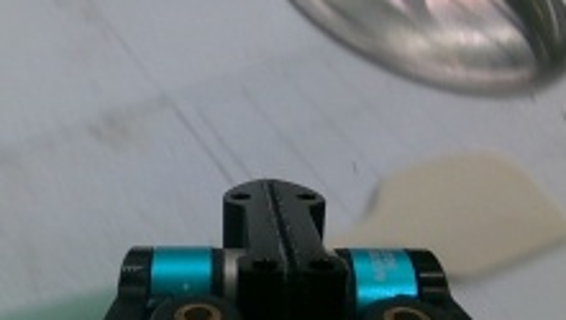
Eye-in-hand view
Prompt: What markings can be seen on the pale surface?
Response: It has thin, faint dark lines and some smudgy stains.

Prompt: If you stretched a string from the point at <211, 57> straight to the spot located at <467, 213>, how long would it be in metres? Round it. Format: JSON
Response: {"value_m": 0.11}

Prompt: Tell me how far into the scene the spot located at <467, 213> sits, measured from the camera. Measure in metres. Round it. Format: JSON
Response: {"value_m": 0.19}

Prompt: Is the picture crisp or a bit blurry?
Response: A bit blurry

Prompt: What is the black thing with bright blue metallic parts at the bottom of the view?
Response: The robot's gripper

